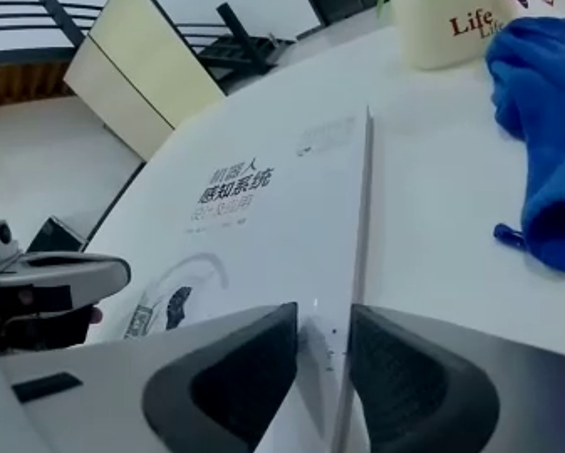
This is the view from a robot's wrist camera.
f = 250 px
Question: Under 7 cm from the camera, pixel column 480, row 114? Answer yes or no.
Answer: no

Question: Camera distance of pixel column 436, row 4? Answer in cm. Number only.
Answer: 13.2

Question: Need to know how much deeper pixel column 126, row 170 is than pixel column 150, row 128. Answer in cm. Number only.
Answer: 142.5

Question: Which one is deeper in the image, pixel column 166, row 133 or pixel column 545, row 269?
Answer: pixel column 166, row 133

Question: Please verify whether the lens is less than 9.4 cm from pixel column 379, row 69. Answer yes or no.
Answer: no

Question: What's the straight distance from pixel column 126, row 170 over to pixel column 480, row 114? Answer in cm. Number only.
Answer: 507.6

